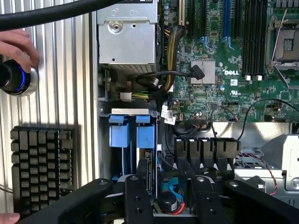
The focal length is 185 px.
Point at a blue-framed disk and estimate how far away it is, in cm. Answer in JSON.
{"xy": [120, 136], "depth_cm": 22.2}
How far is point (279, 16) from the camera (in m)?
0.33
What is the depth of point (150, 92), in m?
0.29
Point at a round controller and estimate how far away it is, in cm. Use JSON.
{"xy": [14, 77], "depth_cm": 33.2}
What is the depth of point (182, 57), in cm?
34.4
